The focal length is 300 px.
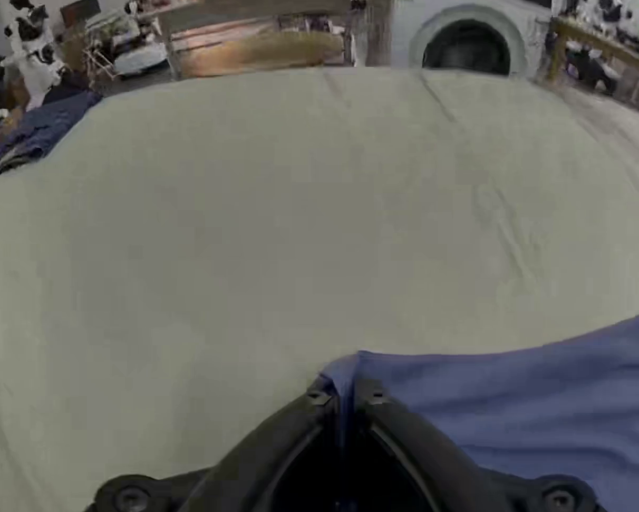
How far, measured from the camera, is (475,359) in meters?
0.150

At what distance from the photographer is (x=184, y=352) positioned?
0.185 m

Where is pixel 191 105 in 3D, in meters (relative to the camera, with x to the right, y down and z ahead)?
(-0.220, -0.250, 0.440)

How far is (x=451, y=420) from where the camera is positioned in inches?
5.10

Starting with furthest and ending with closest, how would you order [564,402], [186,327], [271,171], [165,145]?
[165,145], [271,171], [186,327], [564,402]

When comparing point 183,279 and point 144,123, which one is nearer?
point 183,279

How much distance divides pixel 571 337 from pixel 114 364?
0.332m

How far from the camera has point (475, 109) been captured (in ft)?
1.279

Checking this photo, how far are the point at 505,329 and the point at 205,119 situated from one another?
0.449 metres

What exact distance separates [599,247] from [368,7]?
3.413ft

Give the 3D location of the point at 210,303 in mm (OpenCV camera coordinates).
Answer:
(-79, 34, 208)

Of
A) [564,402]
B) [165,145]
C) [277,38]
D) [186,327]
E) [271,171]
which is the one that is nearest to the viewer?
[564,402]

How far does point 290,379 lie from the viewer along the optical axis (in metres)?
0.174

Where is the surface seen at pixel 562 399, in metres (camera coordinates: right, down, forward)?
(0.140, 0.087, 0.125)

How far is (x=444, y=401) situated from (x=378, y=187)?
0.201 meters

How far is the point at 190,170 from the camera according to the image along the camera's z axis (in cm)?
31.2

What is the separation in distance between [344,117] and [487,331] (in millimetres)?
314

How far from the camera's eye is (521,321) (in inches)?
7.22

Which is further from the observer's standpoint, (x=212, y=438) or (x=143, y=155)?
(x=143, y=155)

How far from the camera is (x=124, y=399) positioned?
0.531ft

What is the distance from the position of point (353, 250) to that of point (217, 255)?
109 mm

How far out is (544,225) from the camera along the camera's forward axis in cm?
23.7

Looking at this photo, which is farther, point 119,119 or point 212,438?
point 119,119
